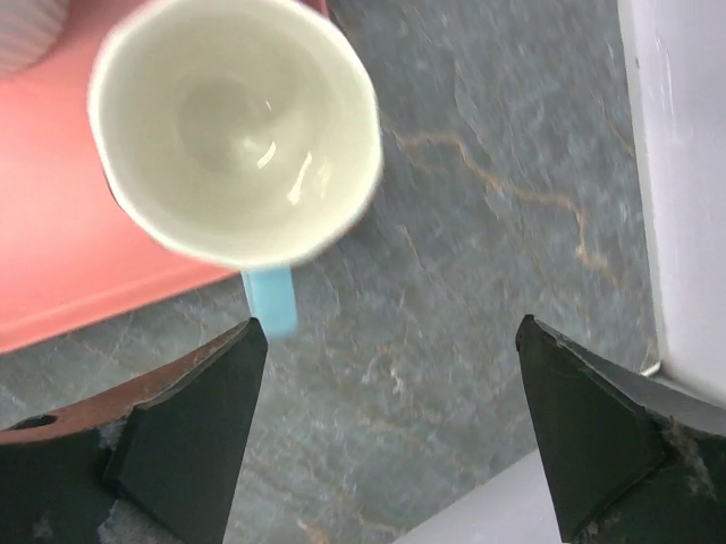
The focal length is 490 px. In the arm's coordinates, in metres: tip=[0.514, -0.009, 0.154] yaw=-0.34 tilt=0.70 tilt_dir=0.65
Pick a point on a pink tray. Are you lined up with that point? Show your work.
Pink tray: pixel (39, 263)
Spot straight below the gripper: (286, 231)
Offset right in the picture ≈ -0.116 m
Offset up in the picture ≈ -0.004 m
Picture right, in the arm's axes = (cos(yaw), sin(yaw)) = (cos(-0.34), sin(-0.34)) = (0.943, -0.333)
Picture up, in the arm's axes = (-sin(yaw), cos(yaw)) = (0.333, 0.943)
Move = offset right · picture right + offset up · picture up = -0.116 · (0.943, -0.333) + (-0.004) · (0.333, 0.943) = (-0.111, 0.035) m
New position = tip + move = (0.514, -0.009) + (-0.111, 0.035) = (0.403, 0.026) m
Distance to move = √((-0.111)² + 0.035²) = 0.116 m
Lined up (within 0.02 m)? 0.116 ≥ 0.02, so no
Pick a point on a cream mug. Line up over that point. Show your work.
Cream mug: pixel (233, 104)
Spot straight below the gripper: (286, 231)
Offset right in the picture ≈ -0.021 m
Offset up in the picture ≈ 0.067 m
Picture right, in the arm's axes = (cos(yaw), sin(yaw)) = (cos(-0.34), sin(-0.34)) = (0.943, -0.333)
Picture up, in the arm's axes = (-sin(yaw), cos(yaw)) = (0.333, 0.943)
Move = offset right · picture right + offset up · picture up = -0.021 · (0.943, -0.333) + 0.067 · (0.333, 0.943) = (0.003, 0.070) m
New position = tip + move = (0.514, -0.009) + (0.003, 0.070) = (0.517, 0.061) m
Distance to move = √(0.003² + 0.070²) = 0.070 m
Lined up already (within 0.02 m)? 0.070 ≥ 0.02, so no
